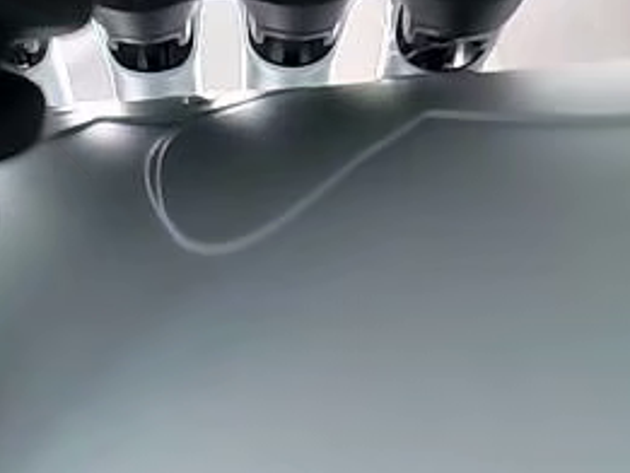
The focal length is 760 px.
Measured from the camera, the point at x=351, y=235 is 91mm away.
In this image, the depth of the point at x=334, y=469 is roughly 84mm.
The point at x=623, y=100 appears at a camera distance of 94mm.
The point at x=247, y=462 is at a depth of 84mm.
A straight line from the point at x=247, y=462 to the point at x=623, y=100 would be 59mm long.
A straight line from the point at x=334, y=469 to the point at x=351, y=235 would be 27mm long.
